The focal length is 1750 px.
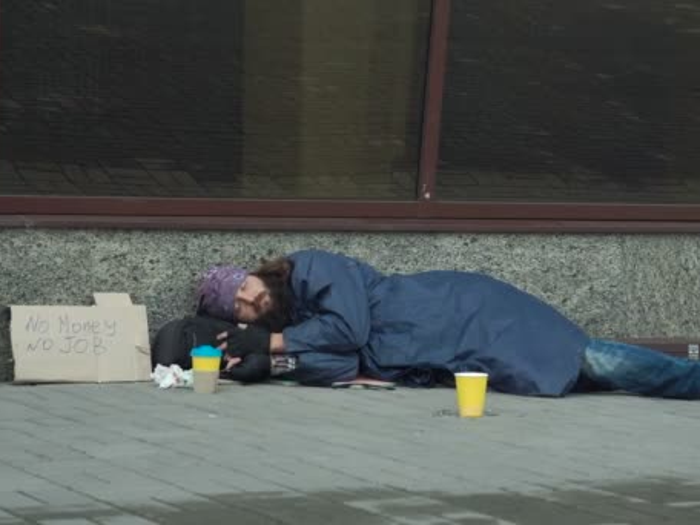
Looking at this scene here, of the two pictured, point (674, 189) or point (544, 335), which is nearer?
point (544, 335)

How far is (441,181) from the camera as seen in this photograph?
30.9 feet

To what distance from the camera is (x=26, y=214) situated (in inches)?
326

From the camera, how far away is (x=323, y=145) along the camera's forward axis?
9144mm

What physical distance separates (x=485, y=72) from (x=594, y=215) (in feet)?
3.41

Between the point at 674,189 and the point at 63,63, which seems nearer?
the point at 63,63

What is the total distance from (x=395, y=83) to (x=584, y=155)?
50.8 inches

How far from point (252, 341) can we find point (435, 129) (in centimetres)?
189

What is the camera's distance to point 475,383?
24.2 ft

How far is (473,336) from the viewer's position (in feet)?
27.1

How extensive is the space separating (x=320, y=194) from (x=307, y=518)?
395 centimetres

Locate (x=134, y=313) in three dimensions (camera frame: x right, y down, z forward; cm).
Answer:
(-102, 24, 832)

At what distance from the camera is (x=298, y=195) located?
29.7 feet

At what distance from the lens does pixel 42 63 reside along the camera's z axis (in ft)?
27.3

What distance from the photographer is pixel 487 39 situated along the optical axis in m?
9.49

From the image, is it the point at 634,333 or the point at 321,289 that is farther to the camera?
the point at 634,333

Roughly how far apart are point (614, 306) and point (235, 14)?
2.72m

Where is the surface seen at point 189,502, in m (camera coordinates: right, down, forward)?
(-0.50, 0.75, 5.46)

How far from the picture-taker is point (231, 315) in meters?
8.34

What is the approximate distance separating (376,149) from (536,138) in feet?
3.34

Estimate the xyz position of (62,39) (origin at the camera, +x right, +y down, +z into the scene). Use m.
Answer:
(-1.37, -1.06, 8.35)
